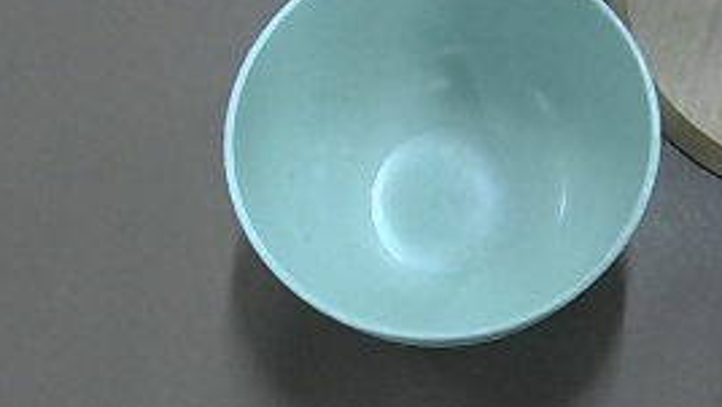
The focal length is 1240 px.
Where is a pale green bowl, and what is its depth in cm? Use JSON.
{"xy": [443, 128], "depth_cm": 42.7}
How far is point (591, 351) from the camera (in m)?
0.418
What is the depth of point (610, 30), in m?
0.383
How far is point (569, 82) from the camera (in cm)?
40.4
